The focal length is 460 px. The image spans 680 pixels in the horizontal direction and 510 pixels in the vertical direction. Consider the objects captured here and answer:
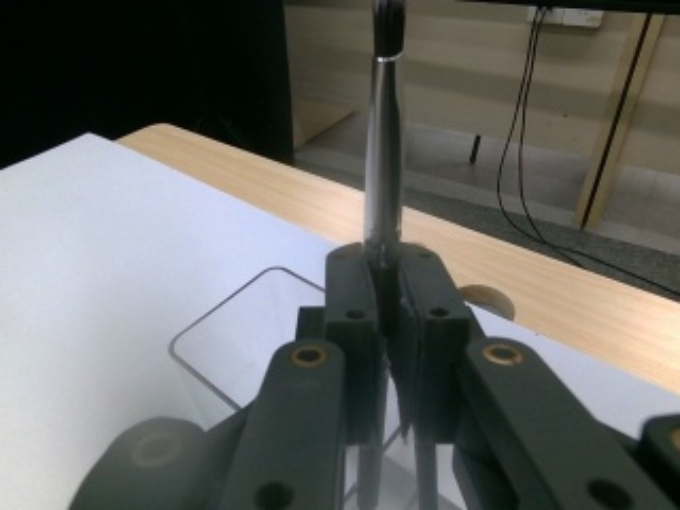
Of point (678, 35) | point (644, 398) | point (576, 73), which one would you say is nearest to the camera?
point (644, 398)

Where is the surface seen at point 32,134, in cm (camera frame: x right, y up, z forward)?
(-70.8, 27.7, 105.5)

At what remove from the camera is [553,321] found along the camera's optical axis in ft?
1.07

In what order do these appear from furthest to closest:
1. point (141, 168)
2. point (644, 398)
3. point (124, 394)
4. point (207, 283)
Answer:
1. point (141, 168)
2. point (207, 283)
3. point (124, 394)
4. point (644, 398)

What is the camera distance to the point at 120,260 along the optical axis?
1.272 feet

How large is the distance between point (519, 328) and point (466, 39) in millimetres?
1228

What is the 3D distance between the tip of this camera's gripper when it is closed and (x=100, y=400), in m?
0.24

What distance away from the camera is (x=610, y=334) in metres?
0.31

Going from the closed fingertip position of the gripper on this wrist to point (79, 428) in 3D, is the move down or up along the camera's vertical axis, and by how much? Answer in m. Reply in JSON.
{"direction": "down", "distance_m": 0.094}

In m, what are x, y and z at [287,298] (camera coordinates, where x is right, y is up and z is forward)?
(-0.023, -0.020, 0.209)

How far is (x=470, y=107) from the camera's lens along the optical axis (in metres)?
1.41

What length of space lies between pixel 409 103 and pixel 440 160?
39.0 cm

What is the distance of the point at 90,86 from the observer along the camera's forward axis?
114.5 centimetres

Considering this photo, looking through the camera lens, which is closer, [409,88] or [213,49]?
[213,49]

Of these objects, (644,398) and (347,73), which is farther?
(347,73)

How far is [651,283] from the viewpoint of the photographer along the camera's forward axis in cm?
127.4

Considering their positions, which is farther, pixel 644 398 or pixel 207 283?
pixel 207 283

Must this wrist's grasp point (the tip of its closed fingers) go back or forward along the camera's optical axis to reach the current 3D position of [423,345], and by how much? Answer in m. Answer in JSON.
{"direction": "back", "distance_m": 0.035}

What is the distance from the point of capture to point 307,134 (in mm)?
2047

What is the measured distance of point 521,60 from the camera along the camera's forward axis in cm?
124.5

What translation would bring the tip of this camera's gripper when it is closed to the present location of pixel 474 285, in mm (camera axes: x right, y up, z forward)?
(97, -18, 249)

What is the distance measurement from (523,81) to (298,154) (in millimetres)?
1019

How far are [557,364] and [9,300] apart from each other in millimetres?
397

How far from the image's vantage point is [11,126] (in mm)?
1009

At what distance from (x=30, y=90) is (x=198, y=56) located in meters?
0.52

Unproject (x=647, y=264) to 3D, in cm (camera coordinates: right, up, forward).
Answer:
(89.0, -2.8, 133.1)

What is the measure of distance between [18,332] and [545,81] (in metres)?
1.32
